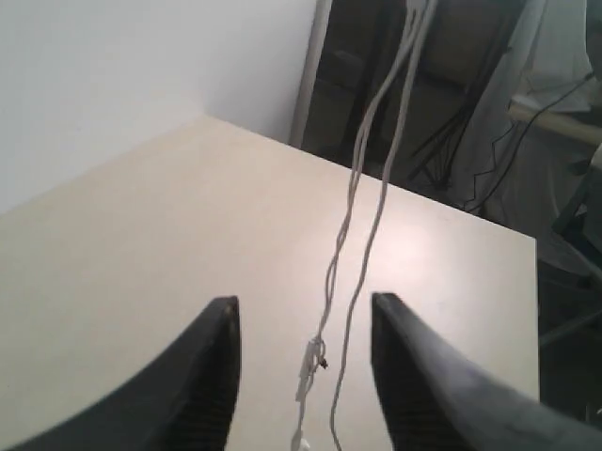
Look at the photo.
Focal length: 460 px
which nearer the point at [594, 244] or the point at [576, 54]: point at [594, 244]
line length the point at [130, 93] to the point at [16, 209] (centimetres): 24.7
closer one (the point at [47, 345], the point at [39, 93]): point at [47, 345]
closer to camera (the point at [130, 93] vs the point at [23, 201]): point at [23, 201]
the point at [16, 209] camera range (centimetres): 63.8
